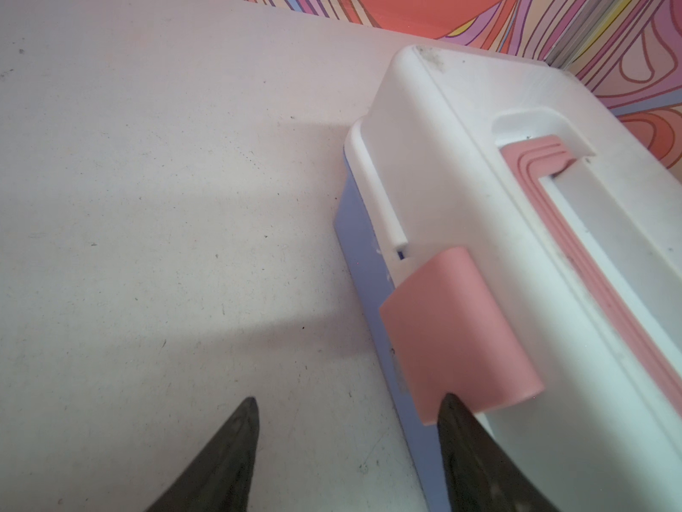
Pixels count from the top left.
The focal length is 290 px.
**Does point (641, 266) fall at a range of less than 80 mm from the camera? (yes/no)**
No.

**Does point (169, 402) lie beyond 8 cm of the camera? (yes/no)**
Yes.

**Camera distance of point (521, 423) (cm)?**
About 9.2 cm.

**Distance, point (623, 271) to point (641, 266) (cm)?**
I get 0.6 cm.

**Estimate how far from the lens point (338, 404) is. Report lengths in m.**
Its depth is about 0.171 m.

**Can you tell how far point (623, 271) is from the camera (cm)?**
11.1 cm.

